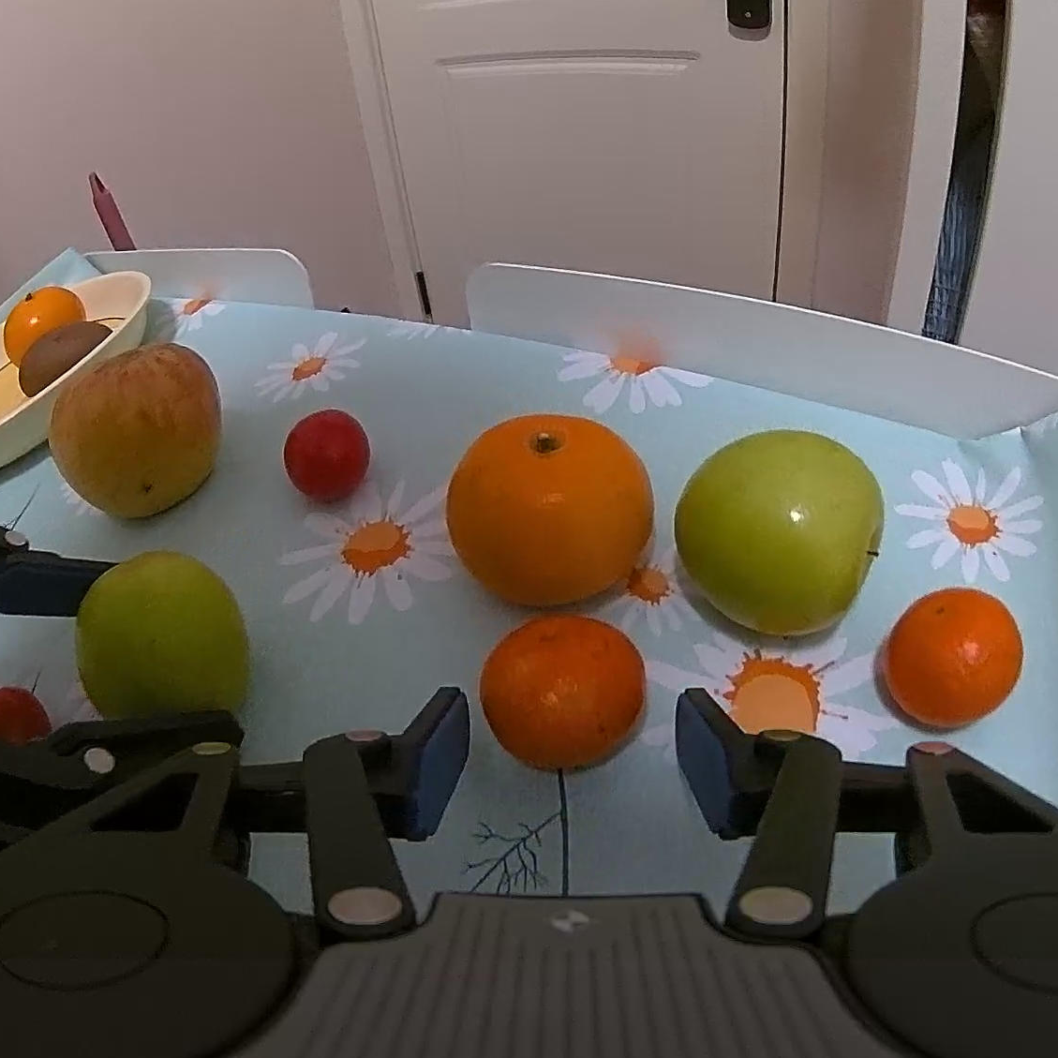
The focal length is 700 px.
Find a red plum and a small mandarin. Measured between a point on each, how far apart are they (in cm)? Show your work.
Red plum: pixel (326, 454), depth ≈ 23.3 cm
Small mandarin: pixel (563, 691), depth ≈ 14.8 cm
Gap across the image ≈ 10.3 cm
Depth gap = 23.3 − 14.8 = 8.5 cm
Total distance = √(gap across the image² + depth gap²) = √(10.3² + 8.5²) = 13.4 cm
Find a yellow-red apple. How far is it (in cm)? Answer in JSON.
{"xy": [137, 428], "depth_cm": 21.5}
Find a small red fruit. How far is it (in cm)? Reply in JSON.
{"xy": [7, 714], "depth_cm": 15.8}
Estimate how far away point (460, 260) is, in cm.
139.4
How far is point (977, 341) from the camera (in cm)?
27.9
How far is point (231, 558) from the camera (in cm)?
23.1
